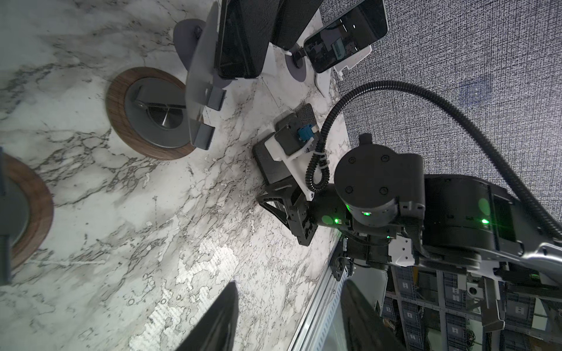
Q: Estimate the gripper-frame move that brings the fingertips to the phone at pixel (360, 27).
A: 132 millimetres to the right, 159 millimetres up, 366 millimetres forward
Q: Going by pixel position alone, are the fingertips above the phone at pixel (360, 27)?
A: no
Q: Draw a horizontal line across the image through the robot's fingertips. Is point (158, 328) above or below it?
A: below
